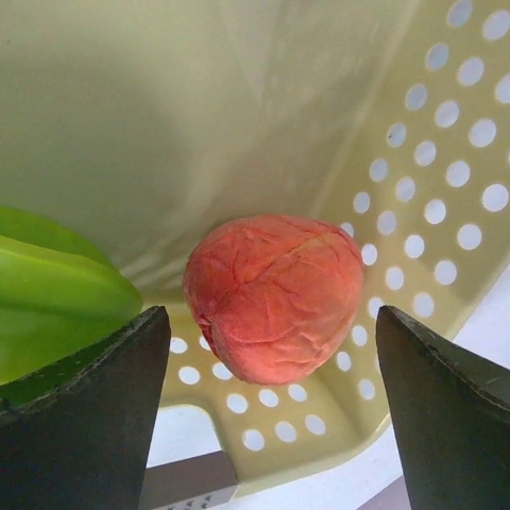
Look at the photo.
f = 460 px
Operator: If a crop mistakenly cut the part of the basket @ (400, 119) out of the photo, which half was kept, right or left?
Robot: Left.
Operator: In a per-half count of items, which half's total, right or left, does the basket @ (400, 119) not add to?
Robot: Left.
